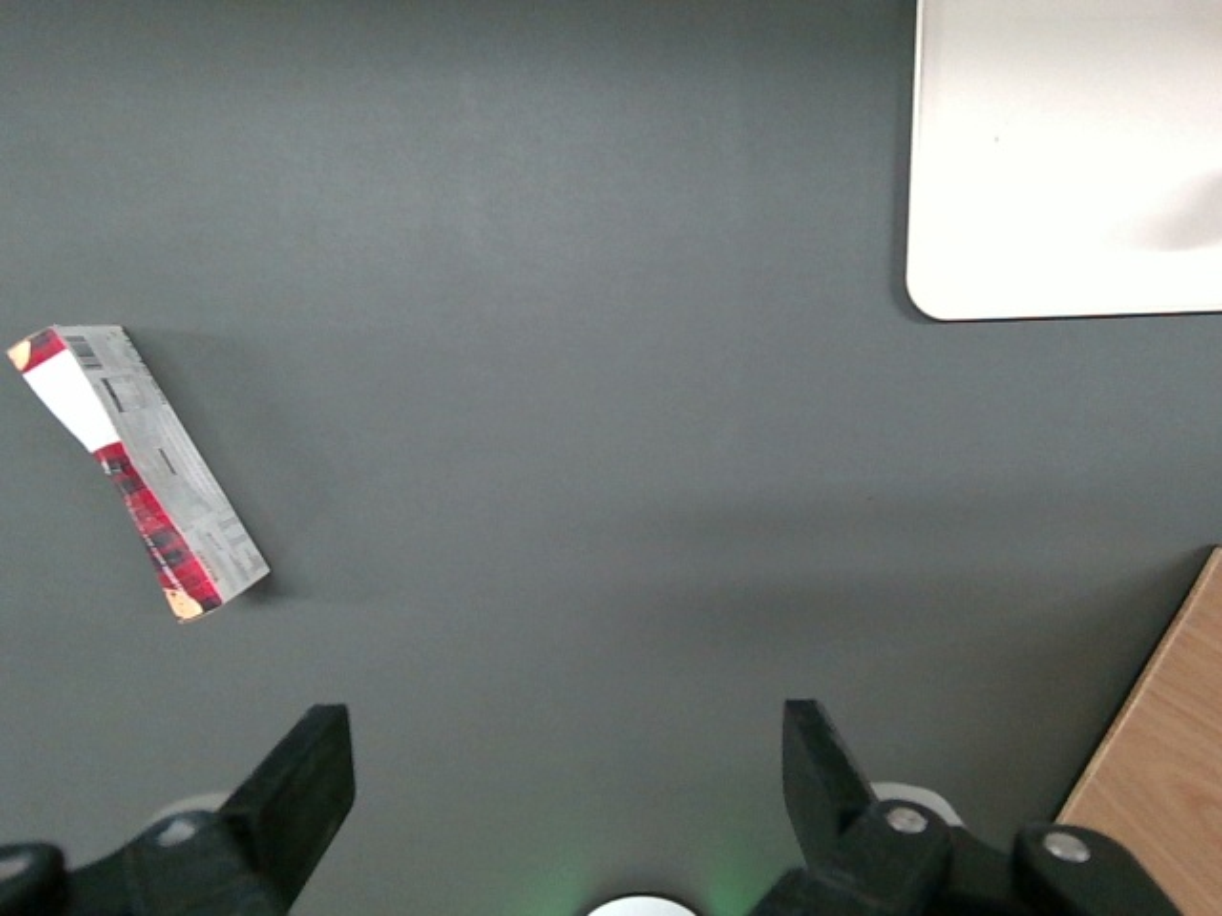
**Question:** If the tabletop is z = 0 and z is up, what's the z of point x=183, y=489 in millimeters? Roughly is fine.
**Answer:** It's 34 mm up.

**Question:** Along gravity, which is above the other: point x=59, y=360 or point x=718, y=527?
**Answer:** It's point x=59, y=360.

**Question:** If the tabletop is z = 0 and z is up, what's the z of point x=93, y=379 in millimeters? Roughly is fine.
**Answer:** It's 63 mm up.

